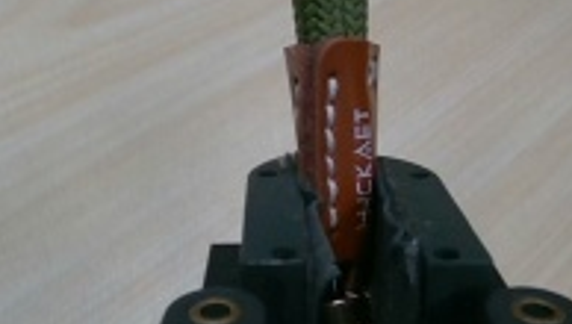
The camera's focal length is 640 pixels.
Camera-to-orange stitched sleeve located at x=337, y=142 range?
1. 6 centimeters
2. 3 centimeters
3. 15 centimeters
4. 9 centimeters
Answer: 4
What's the straight distance from the spot at x=514, y=10 over to the orange stitched sleeve located at x=337, y=142?
1. 29 centimeters
2. 15 centimeters
3. 21 centimeters
4. 41 centimeters
Answer: 3
Is the spot at x=69, y=257 farther from the camera than the spot at x=405, y=290?
1. Yes
2. No
Answer: 1
What distance is there between the spot at x=405, y=290 and the spot at x=476, y=54?
1. 19 centimeters
2. 11 centimeters
Answer: 1
what's the real distance the spot at x=69, y=257 to the spot at x=4, y=222
1. 4 centimeters
2. 2 centimeters
Answer: 2
Estimate the true distance between the spot at x=490, y=290 and the spot at x=414, y=319. Use centimetres. No need to be exact.
Answer: 1 centimeter
Between the spot at x=476, y=54 and the spot at x=490, y=290, which is further from where the shot was taken?
1. the spot at x=476, y=54
2. the spot at x=490, y=290
Answer: 1
